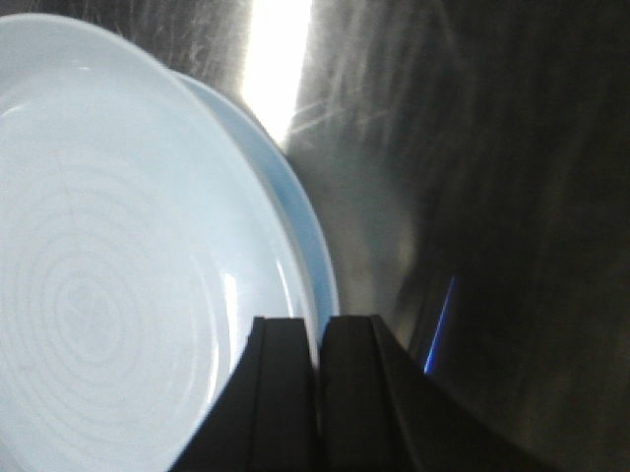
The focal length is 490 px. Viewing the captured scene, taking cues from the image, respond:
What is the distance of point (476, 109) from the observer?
0.518ft

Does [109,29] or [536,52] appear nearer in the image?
[536,52]

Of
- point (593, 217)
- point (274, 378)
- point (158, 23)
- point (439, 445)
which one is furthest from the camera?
point (158, 23)

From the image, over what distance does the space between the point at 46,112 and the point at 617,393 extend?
19.7cm

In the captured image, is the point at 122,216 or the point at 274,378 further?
the point at 122,216

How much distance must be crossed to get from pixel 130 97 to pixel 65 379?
10.2 centimetres

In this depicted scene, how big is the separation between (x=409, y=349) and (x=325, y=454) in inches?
4.03

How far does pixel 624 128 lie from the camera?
143 mm

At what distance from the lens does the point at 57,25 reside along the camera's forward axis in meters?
0.135

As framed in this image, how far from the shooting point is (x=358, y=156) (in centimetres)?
17.5

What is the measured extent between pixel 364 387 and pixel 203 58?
0.157 m

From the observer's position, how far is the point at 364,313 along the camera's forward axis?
176mm

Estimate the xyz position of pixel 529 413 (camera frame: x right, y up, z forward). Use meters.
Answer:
(0.067, -0.060, 0.153)

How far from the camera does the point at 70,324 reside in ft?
0.564

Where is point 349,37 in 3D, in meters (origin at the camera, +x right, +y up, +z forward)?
(0.013, 0.064, 0.173)

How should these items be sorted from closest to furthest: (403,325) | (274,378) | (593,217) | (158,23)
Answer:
(274,378) → (593,217) → (403,325) → (158,23)

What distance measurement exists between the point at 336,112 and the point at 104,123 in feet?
0.257

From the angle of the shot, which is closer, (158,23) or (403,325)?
(403,325)

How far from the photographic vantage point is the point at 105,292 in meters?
0.167

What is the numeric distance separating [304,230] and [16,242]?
101mm

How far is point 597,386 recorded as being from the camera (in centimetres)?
14.6

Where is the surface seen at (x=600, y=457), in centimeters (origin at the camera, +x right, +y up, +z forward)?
(8.5, -7.1, 14.6)

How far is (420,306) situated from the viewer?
0.548 ft
